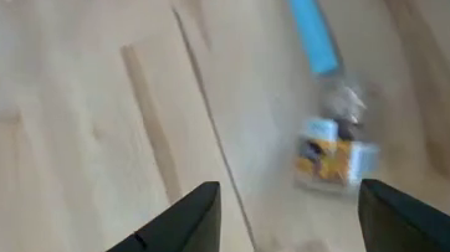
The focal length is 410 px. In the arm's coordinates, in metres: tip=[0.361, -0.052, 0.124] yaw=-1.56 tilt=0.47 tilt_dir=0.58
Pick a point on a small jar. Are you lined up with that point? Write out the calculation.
Small jar: pixel (335, 157)
Spot straight below the gripper: (332, 178)
Offset right in the picture: about 0.002 m
Offset up in the picture: about 0.010 m
Picture right, in the arm's axes = (cos(yaw), sin(yaw)) = (cos(-1.56), sin(-1.56)) = (0.011, -1.000)
Picture up, in the arm's axes = (-sin(yaw), cos(yaw)) = (1.000, 0.011)
Move = offset right * picture right + offset up * picture up = 0.002 * (0.011, -1.000) + 0.010 * (1.000, 0.011) = (0.010, -0.002) m
Goal = tip + move = (0.361, -0.052) + (0.010, -0.002) = (0.371, -0.054) m
Length of the move = sqrt(0.010^2 + (-0.002)^2) = 0.010 m
Lined up (within 0.02 m)? 0.010 < 0.02, so yes
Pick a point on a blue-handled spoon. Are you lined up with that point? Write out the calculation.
Blue-handled spoon: pixel (302, 5)
Spot straight below the gripper: (332, 178)
Offset right in the picture: about -0.018 m
Offset up in the picture: about 0.094 m
Picture right, in the arm's axes = (cos(yaw), sin(yaw)) = (cos(-1.56), sin(-1.56)) = (0.011, -1.000)
Picture up, in the arm's axes = (-sin(yaw), cos(yaw)) = (1.000, 0.011)
Move = offset right * picture right + offset up * picture up = -0.018 * (0.011, -1.000) + 0.094 * (1.000, 0.011) = (0.094, 0.019) m
Goal = tip + move = (0.361, -0.052) + (0.094, 0.019) = (0.455, -0.033) m
Length of the move = sqrt(0.094^2 + 0.019^2) = 0.096 m
Lined up (within 0.02 m)? 0.096 >= 0.02, so no
